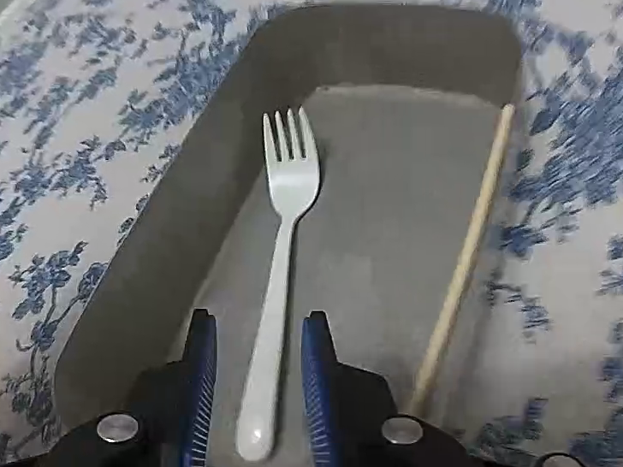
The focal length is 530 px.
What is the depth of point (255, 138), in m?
0.249
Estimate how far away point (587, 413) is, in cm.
14.4
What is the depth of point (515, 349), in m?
0.167
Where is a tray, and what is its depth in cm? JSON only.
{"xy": [400, 91], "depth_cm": 25.5}
